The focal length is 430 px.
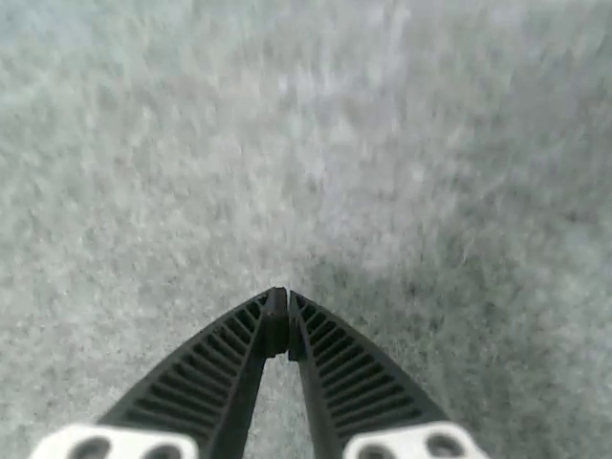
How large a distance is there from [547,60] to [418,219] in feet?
0.24

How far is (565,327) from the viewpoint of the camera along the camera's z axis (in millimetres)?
132

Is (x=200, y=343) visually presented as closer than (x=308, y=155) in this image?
Yes

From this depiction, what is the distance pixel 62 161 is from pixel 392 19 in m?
0.14

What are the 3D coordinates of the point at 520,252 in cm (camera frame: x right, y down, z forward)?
(6.6, 0.7, 13.8)

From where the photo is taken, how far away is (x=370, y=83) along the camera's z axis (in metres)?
0.16

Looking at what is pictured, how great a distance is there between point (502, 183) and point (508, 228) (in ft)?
0.05

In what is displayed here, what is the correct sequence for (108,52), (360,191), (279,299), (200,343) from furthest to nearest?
(108,52), (360,191), (279,299), (200,343)

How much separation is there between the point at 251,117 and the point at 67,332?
0.10 m

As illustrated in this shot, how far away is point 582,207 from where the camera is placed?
0.14 metres

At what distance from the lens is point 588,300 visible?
13.3 centimetres

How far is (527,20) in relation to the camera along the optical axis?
0.16 metres

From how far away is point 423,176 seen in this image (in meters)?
0.15

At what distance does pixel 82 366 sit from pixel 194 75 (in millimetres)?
116

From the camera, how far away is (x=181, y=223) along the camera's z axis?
157mm

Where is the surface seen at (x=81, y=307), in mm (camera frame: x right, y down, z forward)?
(-82, 27, 153)

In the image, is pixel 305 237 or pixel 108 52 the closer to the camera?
pixel 305 237

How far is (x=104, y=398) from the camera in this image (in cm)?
14.4

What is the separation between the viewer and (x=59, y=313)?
0.15 metres

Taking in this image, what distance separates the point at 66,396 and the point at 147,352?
0.100 ft

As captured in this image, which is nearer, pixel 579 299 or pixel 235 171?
pixel 579 299

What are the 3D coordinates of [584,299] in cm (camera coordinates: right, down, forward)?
(8.3, 2.2, 13.3)

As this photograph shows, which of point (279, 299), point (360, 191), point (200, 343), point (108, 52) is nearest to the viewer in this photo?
point (200, 343)
